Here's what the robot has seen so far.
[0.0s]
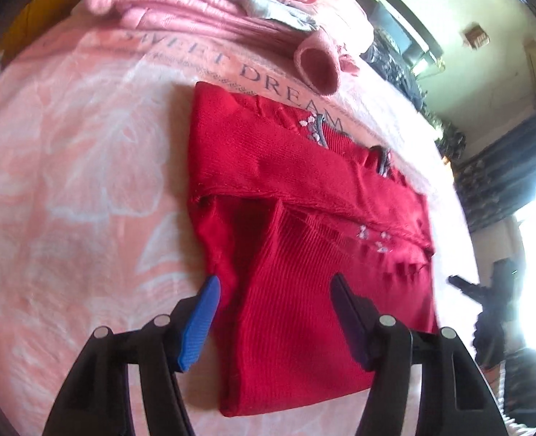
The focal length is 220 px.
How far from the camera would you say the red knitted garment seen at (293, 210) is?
21.4 cm

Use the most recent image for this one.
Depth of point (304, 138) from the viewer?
28.0 cm

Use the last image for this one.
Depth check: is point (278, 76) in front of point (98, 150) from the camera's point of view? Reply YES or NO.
NO

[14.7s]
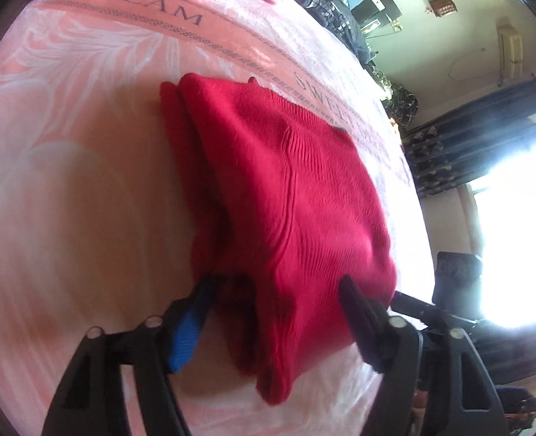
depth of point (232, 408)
10.1 cm

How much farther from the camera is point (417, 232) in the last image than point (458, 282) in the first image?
29.5 cm

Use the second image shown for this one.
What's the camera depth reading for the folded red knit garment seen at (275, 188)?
12.5 cm

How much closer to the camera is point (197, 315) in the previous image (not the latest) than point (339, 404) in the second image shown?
8.3 cm

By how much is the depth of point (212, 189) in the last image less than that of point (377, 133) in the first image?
32.1 cm

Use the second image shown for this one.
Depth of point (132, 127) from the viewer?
11.3 cm

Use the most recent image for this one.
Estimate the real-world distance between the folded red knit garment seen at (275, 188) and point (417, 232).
65.1 cm

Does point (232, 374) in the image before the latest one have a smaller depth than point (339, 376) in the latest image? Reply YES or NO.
YES

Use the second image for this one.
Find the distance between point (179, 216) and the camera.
12.3 cm

